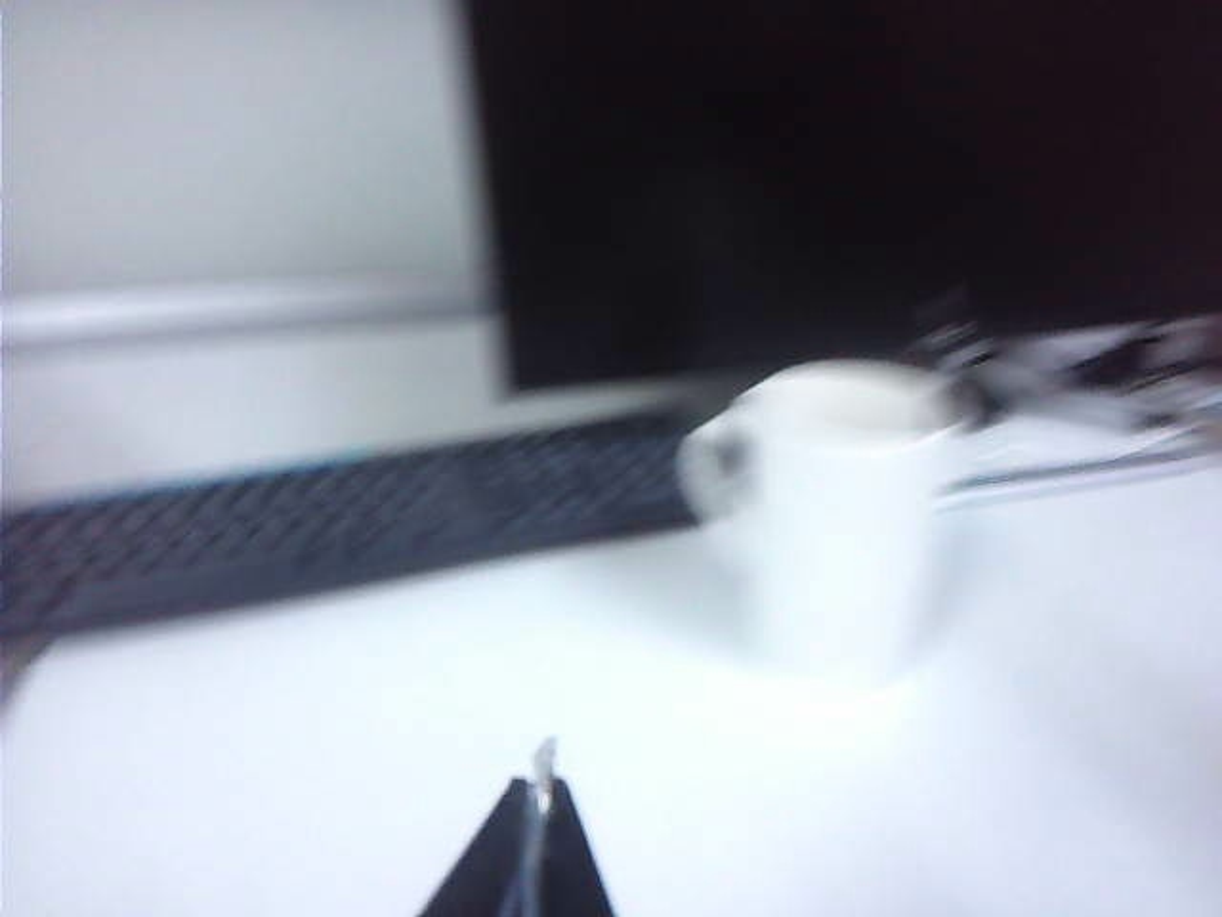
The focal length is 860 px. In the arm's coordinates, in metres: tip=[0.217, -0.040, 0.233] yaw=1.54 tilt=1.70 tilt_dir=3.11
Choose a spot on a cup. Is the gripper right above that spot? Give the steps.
Cup: pixel (816, 476)
Going straight down, the gripper lands: below the image
Offset right in the image ≈ 0.078 m
Offset up in the image ≈ 0.226 m
Image right, in the arm's axes = (cos(yaw), sin(yaw)) = (cos(1.54), sin(1.54)) = (0.031, 1.000)
Image up, in the arm's axes = (-sin(yaw), cos(yaw)) = (-1.000, 0.031)
Move = offset right * image right + offset up * image up = 0.078 * (0.031, 1.000) + 0.226 * (-1.000, 0.031) = (-0.224, 0.085) m
Goal = tip + move = (0.217, -0.040) + (-0.224, 0.085) = (-0.007, 0.045) m
Length of the move = sqrt((-0.224)^2 + 0.085^2) = 0.240 m
Lined up (within 0.02 m)? 0.240 >= 0.02, so no
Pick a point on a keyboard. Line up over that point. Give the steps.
Keyboard: pixel (167, 553)
Going straight down, the gripper lands: below the image
Offset right in the image ≈ -0.217 m
Offset up in the image ≈ 0.299 m
Image right, in the arm's axes = (cos(yaw), sin(yaw)) = (cos(1.54), sin(1.54)) = (0.031, 1.000)
Image up, in the arm's axes = (-sin(yaw), cos(yaw)) = (-1.000, 0.031)
Move = offset right * image right + offset up * image up = -0.217 * (0.031, 1.000) + 0.299 * (-1.000, 0.031) = (-0.306, -0.208) m
Goal = tip + move = (0.217, -0.040) + (-0.306, -0.208) = (-0.089, -0.248) m
Length of the move = sqrt((-0.306)^2 + (-0.208)^2) = 0.370 m
Already lined up (within 0.02 m)? 0.370 >= 0.02, so no
